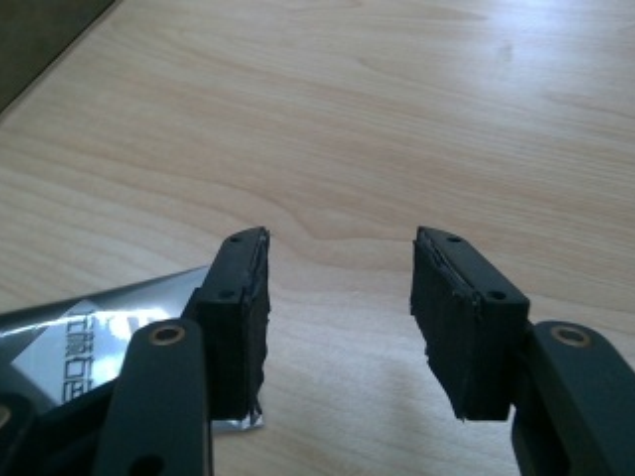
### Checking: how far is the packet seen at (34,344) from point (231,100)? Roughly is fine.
0.15 metres

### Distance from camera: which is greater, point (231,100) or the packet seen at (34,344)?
point (231,100)

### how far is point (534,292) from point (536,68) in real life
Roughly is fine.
0.12 metres

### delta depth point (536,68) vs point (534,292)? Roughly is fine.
0.06 metres

